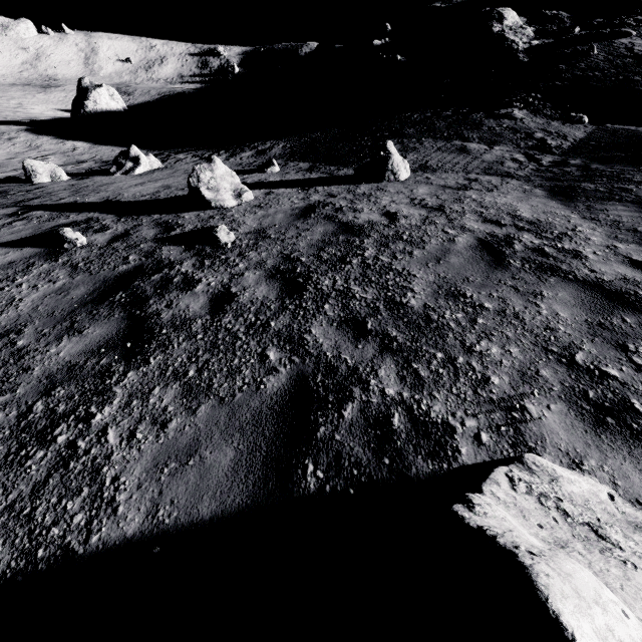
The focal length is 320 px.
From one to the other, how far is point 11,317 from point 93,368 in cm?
217

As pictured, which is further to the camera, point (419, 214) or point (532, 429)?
point (419, 214)

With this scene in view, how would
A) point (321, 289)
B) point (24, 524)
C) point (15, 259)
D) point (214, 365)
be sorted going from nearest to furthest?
1. point (24, 524)
2. point (214, 365)
3. point (321, 289)
4. point (15, 259)

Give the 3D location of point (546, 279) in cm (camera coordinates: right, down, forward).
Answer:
(297, -55, 423)

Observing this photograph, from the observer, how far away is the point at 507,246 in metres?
5.13

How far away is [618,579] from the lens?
57.4 inches

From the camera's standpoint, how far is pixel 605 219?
5.93m

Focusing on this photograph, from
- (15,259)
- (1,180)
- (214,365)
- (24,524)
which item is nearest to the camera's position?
(24,524)

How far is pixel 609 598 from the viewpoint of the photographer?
3.44ft

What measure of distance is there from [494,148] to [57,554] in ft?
49.7

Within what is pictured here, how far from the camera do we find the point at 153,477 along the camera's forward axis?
2551 mm

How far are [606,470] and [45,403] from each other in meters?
4.88

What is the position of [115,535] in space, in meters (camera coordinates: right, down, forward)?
(-1.44, 1.50, 2.25)

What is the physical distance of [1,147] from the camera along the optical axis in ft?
74.7

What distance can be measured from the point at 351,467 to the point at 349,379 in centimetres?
89

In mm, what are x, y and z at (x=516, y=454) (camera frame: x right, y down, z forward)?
(1460, 1002, 2402)

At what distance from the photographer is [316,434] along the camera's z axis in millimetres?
2701

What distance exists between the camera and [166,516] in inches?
91.0

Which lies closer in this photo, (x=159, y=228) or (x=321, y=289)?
(x=321, y=289)

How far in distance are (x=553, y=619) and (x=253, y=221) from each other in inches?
287

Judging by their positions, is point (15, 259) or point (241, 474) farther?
point (15, 259)

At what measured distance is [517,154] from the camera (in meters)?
11.2

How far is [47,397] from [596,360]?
17.9 feet
